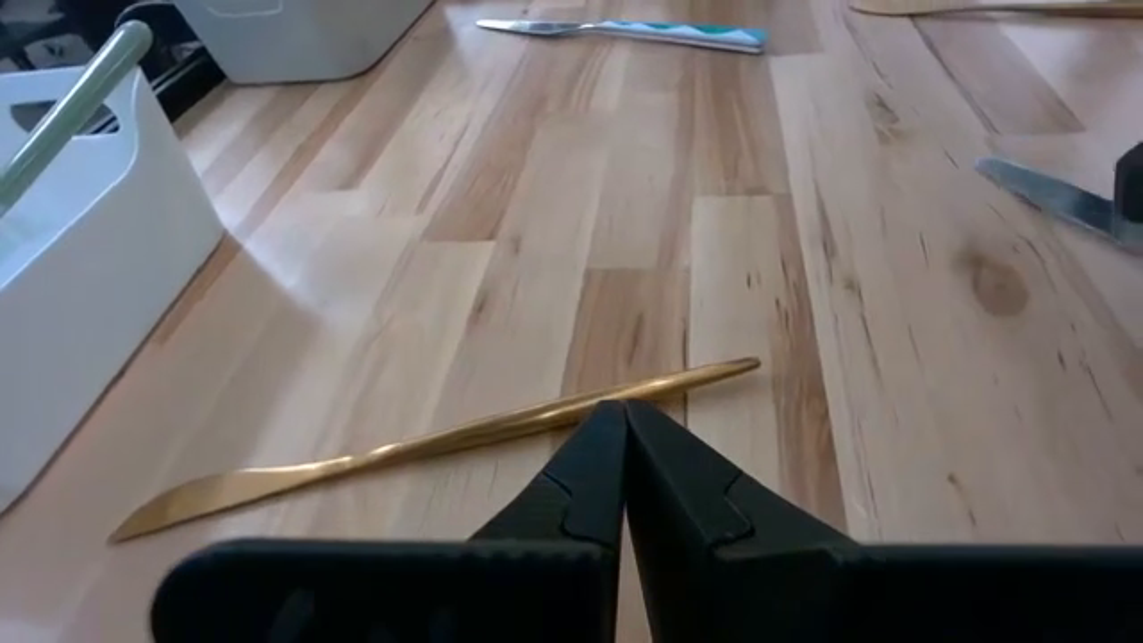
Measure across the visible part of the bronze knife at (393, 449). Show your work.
Actual size: about 21.5 cm
Endpoints: (126, 519), (751, 357)
Size in pixels = sqrt((751 - 126)^2 + (519 - 357)^2) = 646 px
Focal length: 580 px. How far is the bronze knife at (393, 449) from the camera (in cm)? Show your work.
Depth = focal length * actual size / size in pixels = 580 * 21.5 / 646 = 19.3 cm
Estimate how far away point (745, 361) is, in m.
0.194
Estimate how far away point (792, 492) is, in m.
0.166
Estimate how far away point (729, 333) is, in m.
0.209
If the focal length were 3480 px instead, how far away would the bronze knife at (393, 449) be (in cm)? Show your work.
Depth = focal length * actual size / size in pixels = 3480 * 21.5 / 646 = 115.8 cm
